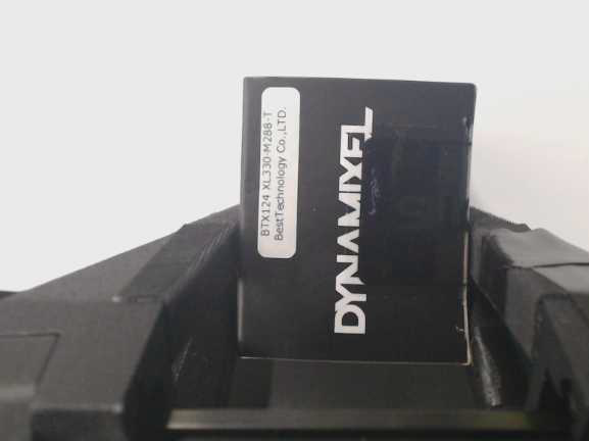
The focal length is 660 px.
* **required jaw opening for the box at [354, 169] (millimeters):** 49
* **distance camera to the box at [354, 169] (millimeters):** 142
